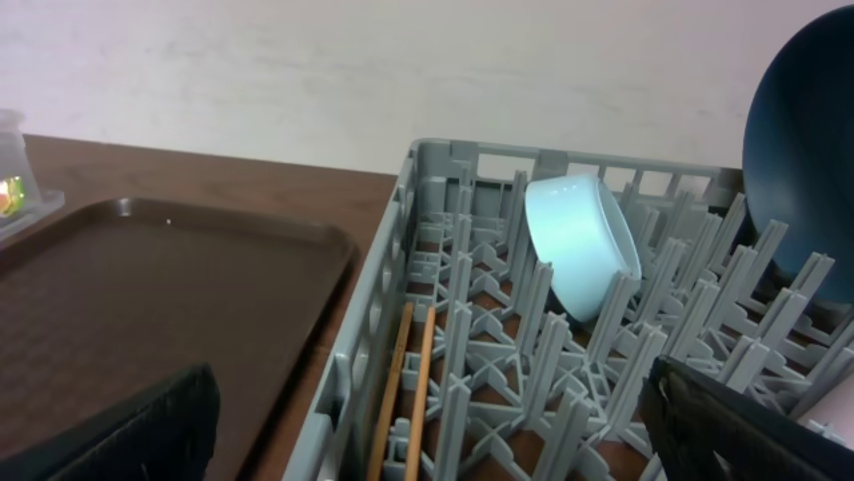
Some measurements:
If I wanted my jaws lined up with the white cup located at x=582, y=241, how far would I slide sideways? 113 millimetres right
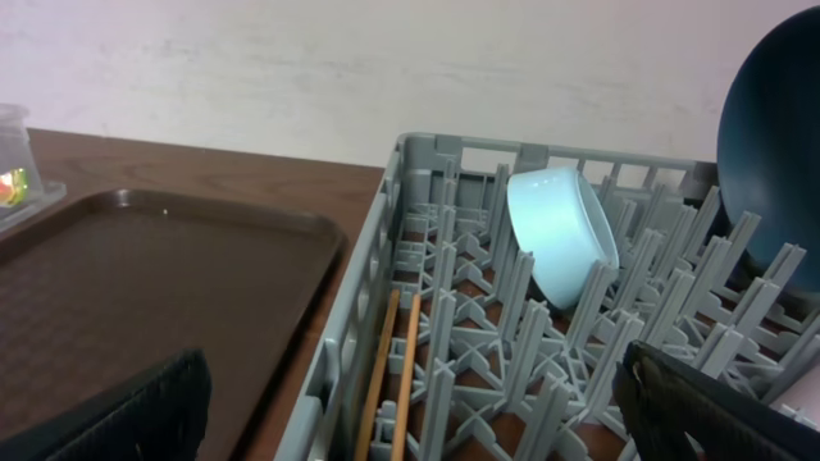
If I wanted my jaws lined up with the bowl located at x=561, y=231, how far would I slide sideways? 113 millimetres right
